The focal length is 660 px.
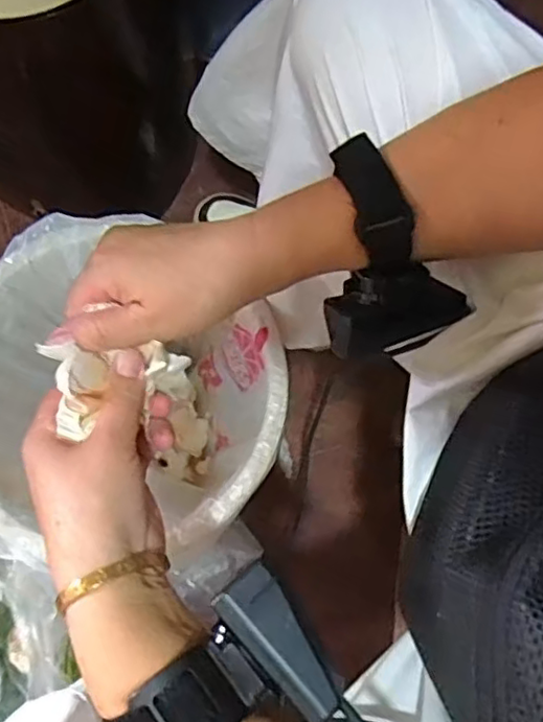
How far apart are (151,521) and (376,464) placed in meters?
0.502

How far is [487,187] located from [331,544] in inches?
20.21

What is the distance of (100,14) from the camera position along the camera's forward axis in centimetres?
51.9

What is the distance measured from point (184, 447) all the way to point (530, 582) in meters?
0.439

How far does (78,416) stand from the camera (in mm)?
324

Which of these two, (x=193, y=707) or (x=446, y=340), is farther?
(x=446, y=340)

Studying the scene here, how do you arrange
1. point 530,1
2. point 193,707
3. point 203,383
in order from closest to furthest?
point 193,707
point 203,383
point 530,1

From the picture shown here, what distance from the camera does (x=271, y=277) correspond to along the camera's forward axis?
33.3 cm

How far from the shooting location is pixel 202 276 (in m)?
0.325

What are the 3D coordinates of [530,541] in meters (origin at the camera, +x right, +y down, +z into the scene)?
(0.105, 0.074, 0.279)

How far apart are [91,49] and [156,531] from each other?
16.68 inches

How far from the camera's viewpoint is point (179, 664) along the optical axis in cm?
27.3

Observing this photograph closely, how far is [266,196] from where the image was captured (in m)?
0.472

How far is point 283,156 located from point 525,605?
308 millimetres

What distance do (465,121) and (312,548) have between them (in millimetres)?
525

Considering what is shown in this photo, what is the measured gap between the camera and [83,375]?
1.058 ft

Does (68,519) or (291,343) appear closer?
(68,519)

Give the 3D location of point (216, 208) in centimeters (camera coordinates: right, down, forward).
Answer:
(-6.8, -18.4, 79.2)

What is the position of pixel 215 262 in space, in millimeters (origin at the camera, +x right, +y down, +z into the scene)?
(-28, -49, 325)

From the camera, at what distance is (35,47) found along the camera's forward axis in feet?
1.707

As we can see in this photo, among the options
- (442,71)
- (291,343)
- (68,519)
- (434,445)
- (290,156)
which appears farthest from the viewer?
(291,343)

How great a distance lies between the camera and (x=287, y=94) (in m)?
0.410

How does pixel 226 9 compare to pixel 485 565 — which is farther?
pixel 226 9
